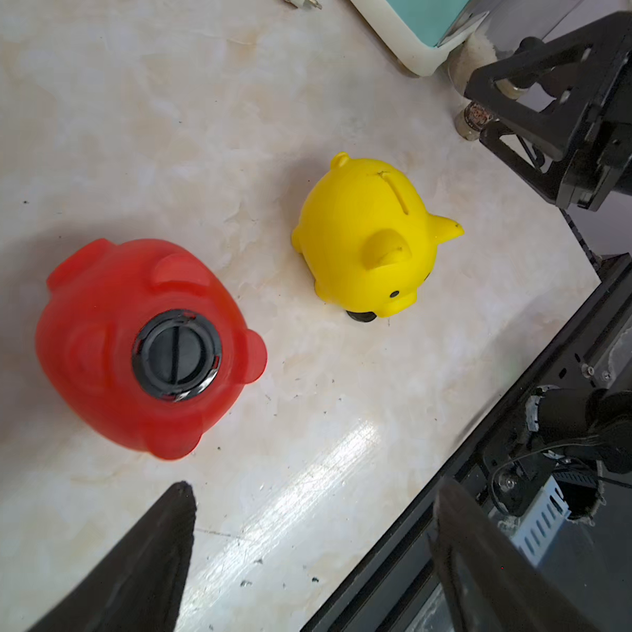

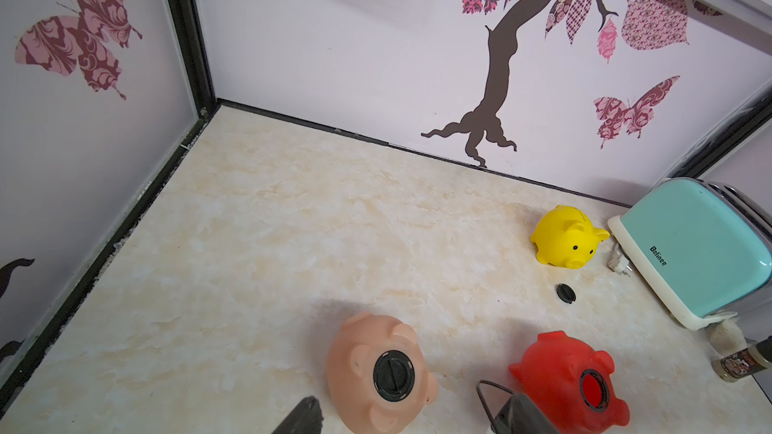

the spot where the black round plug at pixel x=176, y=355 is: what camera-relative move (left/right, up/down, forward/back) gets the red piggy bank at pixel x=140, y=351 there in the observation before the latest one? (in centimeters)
Right 1.4 centimetres / down 0.3 centimetres / forward 1.1 centimetres.
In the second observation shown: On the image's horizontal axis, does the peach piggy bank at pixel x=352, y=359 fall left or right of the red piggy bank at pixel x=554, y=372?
Left.
